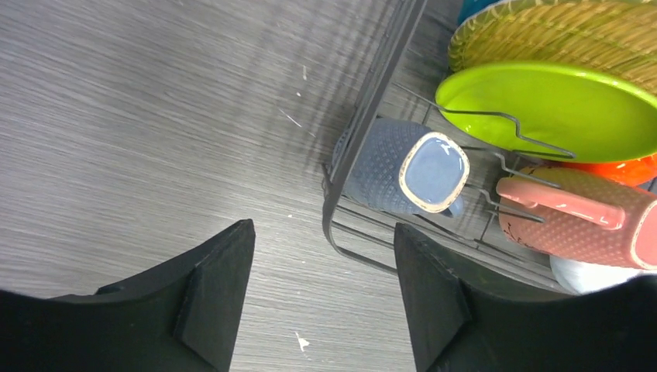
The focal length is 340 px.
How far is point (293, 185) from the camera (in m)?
0.286
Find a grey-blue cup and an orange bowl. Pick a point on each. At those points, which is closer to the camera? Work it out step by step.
Grey-blue cup: at (407, 178), depth: about 18.5 cm
Orange bowl: at (633, 172), depth: about 29.6 cm
Depths: 18.5 < 29.6
Closer to the camera: grey-blue cup
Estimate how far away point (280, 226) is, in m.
0.290
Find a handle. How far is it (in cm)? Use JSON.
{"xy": [528, 193], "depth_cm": 25.7}
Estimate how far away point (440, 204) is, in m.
0.194
